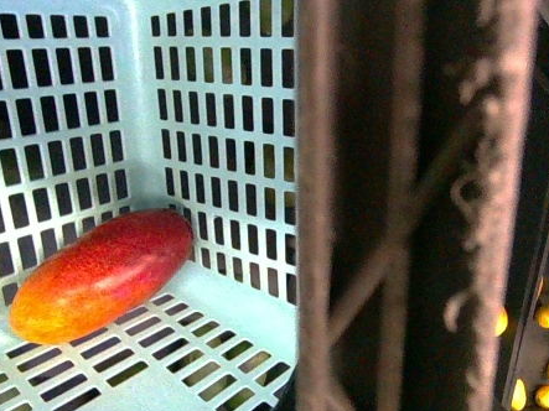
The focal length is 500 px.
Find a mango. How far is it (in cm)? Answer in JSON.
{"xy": [99, 276], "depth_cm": 27.2}
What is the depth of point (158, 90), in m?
0.32
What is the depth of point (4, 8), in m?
0.27
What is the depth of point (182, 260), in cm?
31.4
